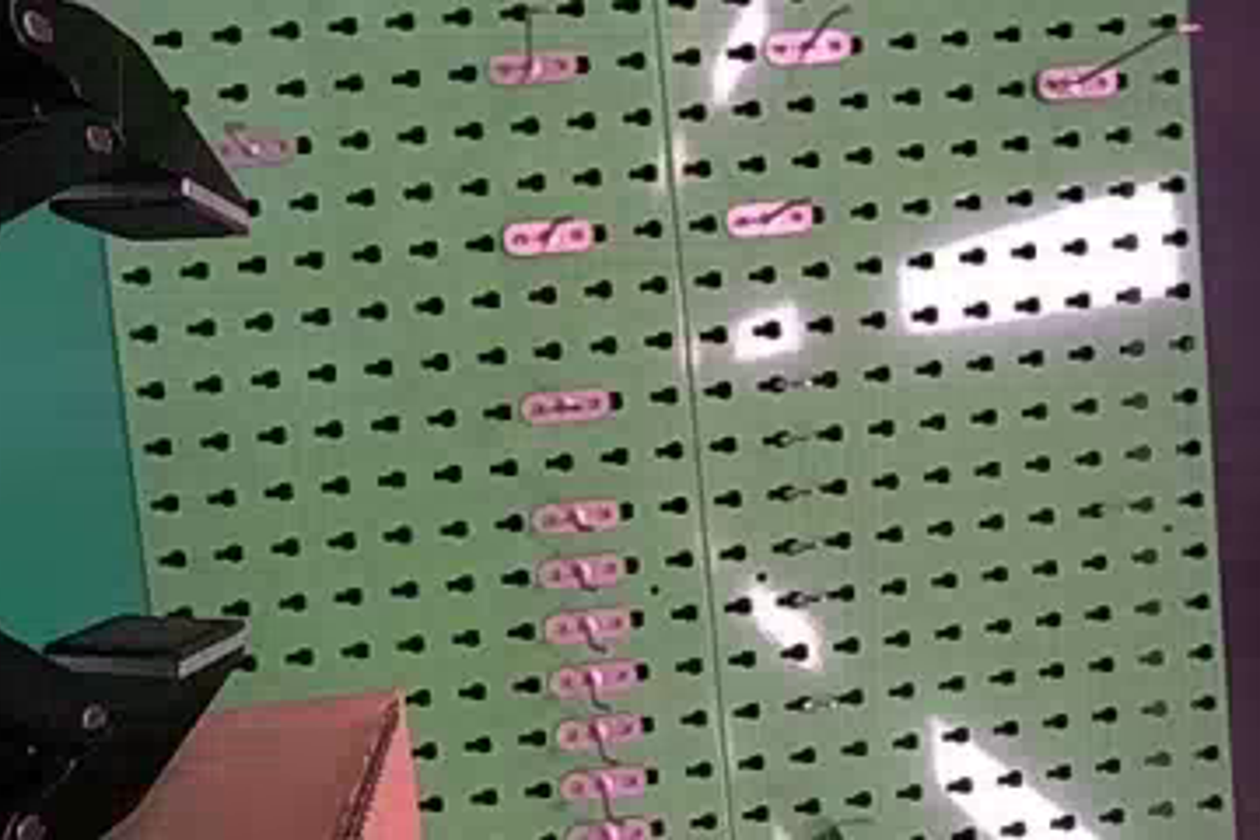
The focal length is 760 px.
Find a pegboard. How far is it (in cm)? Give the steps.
Position in the image: (890, 446)
Opposite edges: (131, 420), (1205, 420)
Apparent size = 1205 - 131 = 1074 px
Physical size ≈ 109.8 cm
Depth = focal length * physical size / apparent size = 760 * 109.8 / 1074 = 77.7 cm
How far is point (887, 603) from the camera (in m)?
0.780
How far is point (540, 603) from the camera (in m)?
0.764
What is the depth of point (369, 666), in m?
0.760
